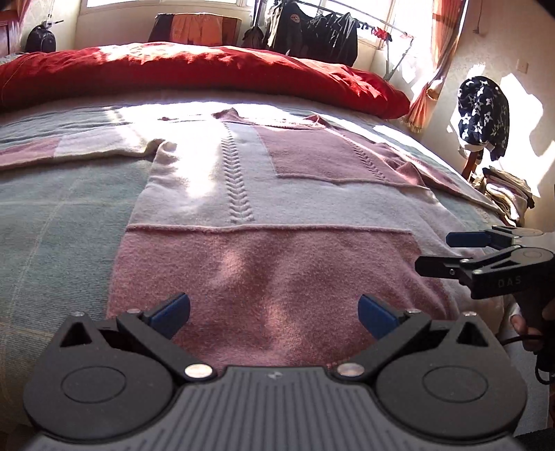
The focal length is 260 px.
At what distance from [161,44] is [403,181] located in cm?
104.0

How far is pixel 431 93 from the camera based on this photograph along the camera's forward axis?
5.226 ft

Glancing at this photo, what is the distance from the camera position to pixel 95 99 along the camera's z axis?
52.2cm

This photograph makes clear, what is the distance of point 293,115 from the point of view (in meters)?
0.59

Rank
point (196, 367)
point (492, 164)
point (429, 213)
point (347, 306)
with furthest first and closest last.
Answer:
point (492, 164), point (429, 213), point (347, 306), point (196, 367)

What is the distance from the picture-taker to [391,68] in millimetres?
2018

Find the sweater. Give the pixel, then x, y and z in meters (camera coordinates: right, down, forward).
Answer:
(278, 194), at (0.004, -0.043, 0.278)

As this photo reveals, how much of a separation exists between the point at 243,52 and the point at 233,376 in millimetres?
961

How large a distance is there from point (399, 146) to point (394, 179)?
0.35m

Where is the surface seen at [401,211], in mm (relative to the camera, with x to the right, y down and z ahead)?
(165, -30, 308)

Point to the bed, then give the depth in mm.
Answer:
(62, 215), 187 mm

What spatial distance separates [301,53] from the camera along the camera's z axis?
1.39 meters

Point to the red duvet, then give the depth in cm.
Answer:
(194, 73), 63.6 cm

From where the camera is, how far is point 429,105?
1.66m

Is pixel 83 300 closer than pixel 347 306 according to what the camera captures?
Yes

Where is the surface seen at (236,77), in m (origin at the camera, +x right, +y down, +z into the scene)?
(-0.118, -0.480, 0.682)

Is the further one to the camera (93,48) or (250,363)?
(93,48)

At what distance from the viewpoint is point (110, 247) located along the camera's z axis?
0.584 ft

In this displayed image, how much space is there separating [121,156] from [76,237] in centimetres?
15.9

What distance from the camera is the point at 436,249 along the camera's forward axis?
10.70 inches
